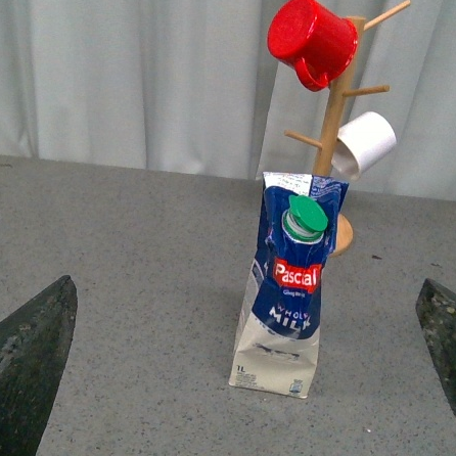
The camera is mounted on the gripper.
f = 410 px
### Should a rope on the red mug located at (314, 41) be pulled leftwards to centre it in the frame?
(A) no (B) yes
(B)

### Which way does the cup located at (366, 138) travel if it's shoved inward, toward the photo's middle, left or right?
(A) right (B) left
(B)

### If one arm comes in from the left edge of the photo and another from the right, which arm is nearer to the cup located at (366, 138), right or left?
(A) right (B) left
(A)

